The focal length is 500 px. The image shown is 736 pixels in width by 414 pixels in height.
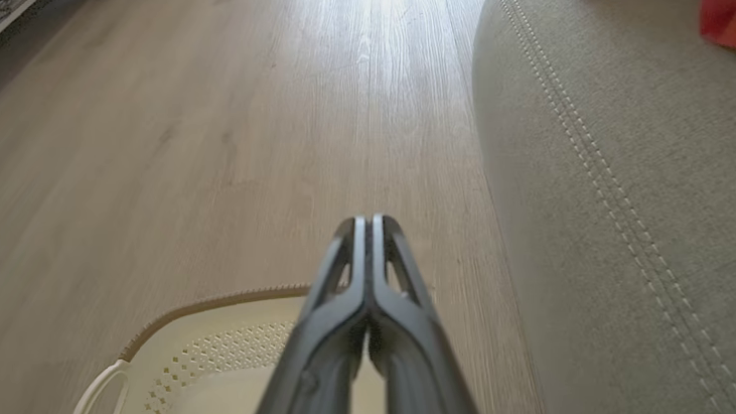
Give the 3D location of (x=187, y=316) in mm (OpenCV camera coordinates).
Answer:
(-172, 104, 489)

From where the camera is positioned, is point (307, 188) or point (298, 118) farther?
point (298, 118)

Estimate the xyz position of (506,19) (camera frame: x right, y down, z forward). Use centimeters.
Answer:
(11.2, -15.1, 38.8)

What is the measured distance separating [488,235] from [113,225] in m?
0.67

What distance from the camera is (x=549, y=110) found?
308mm

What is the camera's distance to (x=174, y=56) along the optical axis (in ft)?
4.47

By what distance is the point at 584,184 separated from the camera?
0.27 metres

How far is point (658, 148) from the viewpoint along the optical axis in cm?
23.1

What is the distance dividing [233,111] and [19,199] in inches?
20.41

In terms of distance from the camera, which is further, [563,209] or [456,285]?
[456,285]

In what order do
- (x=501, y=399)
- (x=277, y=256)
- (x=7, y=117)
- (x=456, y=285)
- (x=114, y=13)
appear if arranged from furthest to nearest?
(x=114, y=13), (x=7, y=117), (x=277, y=256), (x=456, y=285), (x=501, y=399)

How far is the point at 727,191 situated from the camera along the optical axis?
20.1cm

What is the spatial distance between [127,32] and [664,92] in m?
1.77

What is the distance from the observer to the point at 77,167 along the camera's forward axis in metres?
1.11

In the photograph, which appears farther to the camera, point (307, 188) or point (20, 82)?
point (20, 82)

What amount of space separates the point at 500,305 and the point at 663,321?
37.2cm

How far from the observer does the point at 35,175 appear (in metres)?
1.15

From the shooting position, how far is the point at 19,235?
3.251 ft

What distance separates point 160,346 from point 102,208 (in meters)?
0.57

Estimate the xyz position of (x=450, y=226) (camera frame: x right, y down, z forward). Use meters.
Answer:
(0.109, 0.025, 0.665)

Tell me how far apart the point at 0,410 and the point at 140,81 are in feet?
2.87

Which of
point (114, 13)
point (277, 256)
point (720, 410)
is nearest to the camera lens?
point (720, 410)

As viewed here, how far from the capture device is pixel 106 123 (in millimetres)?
1205
